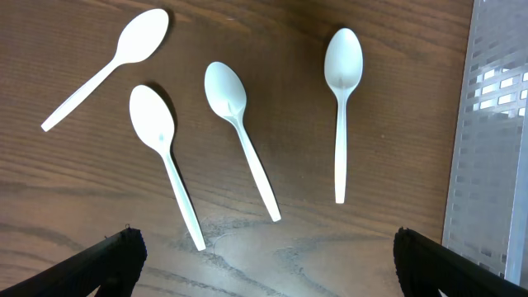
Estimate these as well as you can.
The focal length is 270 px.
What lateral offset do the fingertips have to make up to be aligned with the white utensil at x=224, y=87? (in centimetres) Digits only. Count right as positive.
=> -4.0
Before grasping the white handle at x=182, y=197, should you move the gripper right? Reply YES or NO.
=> NO
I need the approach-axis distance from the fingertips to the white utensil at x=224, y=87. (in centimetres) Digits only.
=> 19.1
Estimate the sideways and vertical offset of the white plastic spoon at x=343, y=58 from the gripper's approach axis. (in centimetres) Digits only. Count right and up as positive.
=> 7.5, 3.7
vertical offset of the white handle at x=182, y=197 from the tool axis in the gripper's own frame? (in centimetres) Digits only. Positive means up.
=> -8.7
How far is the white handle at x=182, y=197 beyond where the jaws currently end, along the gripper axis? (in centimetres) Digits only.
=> 14.4
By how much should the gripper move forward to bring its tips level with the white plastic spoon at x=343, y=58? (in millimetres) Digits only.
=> 200
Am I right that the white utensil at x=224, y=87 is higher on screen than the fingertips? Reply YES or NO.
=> YES
